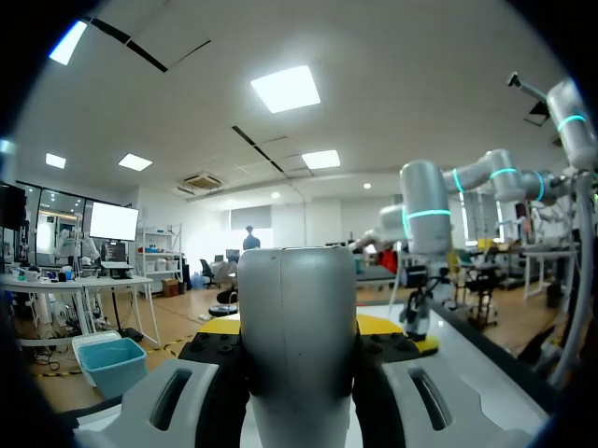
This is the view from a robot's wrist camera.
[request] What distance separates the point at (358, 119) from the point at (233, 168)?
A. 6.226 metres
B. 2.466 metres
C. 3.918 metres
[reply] B. 2.466 metres
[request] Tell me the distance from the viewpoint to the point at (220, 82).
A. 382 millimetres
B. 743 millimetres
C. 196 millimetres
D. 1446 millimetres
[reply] D. 1446 millimetres
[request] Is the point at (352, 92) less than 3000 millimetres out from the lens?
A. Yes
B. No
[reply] A. Yes
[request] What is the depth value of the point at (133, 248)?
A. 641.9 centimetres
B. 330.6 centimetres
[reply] B. 330.6 centimetres
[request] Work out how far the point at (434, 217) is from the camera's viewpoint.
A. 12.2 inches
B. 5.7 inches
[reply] A. 12.2 inches
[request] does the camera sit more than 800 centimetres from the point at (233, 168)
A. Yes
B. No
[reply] B. No
